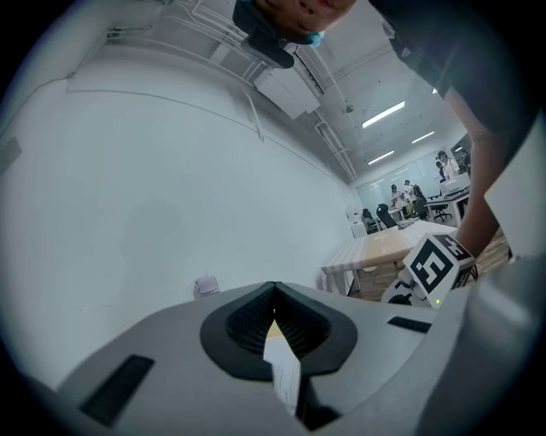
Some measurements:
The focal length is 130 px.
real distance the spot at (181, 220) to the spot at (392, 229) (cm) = 205.5
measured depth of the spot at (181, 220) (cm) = 47.7
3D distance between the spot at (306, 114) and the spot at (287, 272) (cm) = 319.2
